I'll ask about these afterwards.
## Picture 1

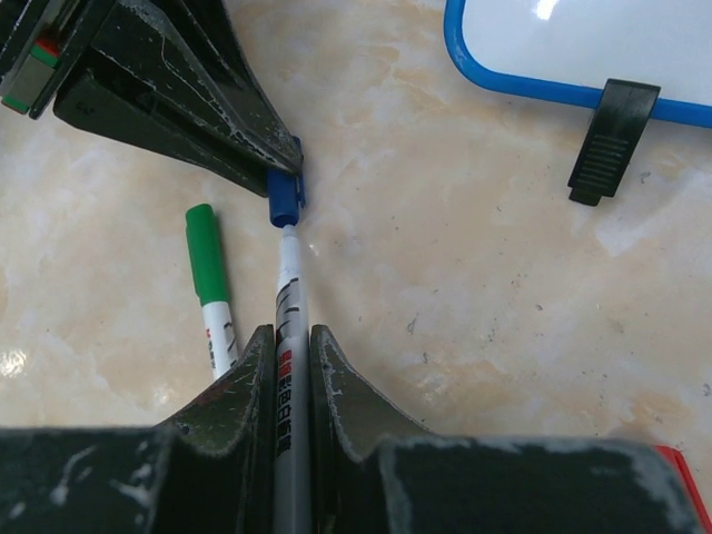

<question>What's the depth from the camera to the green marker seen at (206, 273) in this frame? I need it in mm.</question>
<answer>180</answer>
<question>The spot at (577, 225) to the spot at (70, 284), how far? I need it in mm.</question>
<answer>207</answer>
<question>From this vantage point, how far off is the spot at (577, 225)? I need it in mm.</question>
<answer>163</answer>
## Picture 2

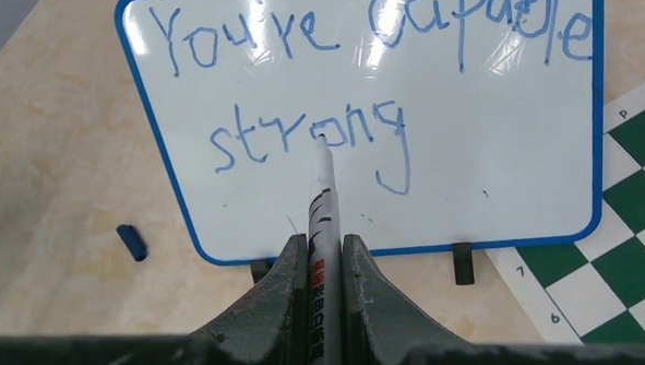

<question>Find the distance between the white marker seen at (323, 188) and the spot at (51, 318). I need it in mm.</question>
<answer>398</answer>
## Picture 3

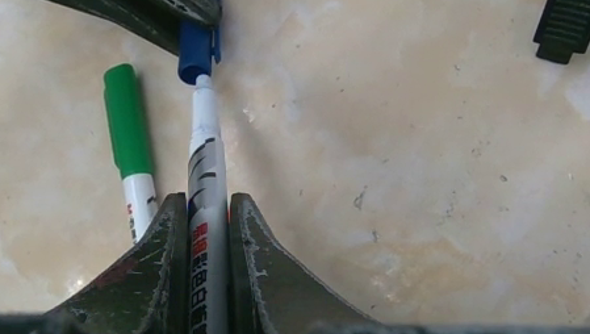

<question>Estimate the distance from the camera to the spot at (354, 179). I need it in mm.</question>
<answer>178</answer>
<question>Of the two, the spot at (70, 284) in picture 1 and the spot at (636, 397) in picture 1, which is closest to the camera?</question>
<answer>spot at (636, 397) in picture 1</answer>
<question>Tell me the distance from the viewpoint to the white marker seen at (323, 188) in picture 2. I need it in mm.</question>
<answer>158</answer>
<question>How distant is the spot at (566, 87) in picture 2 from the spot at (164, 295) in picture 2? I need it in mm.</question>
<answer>351</answer>
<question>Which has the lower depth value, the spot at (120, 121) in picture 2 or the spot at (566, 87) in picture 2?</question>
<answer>spot at (566, 87) in picture 2</answer>
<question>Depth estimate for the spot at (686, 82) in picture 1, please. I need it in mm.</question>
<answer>141</answer>
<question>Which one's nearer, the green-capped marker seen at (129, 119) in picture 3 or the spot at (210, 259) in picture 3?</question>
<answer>spot at (210, 259) in picture 3</answer>
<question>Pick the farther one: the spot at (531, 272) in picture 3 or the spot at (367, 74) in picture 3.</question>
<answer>spot at (367, 74) in picture 3</answer>
